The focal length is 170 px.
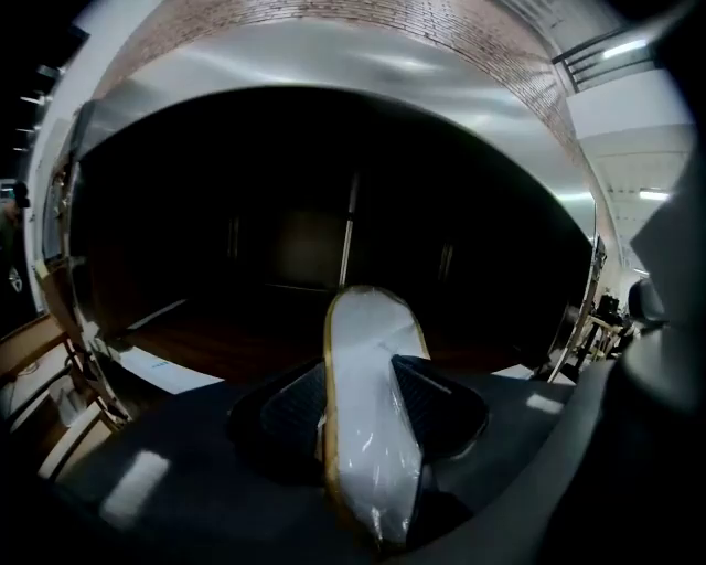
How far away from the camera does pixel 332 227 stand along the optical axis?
490 millimetres

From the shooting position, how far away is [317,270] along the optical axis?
511 mm

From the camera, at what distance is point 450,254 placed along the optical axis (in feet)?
1.78

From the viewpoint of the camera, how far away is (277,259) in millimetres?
492

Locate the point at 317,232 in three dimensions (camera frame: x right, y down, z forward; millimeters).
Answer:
(-113, -144, 488)

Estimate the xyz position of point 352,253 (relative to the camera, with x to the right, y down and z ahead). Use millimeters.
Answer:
(-6, -82, 510)

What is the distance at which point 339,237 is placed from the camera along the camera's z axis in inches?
19.59

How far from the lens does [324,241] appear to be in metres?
0.49

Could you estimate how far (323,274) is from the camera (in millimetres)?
515

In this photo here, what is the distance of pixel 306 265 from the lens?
0.51 metres

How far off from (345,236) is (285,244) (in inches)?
7.42

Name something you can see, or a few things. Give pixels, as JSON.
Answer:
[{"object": "slipper", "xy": [370, 332]}]
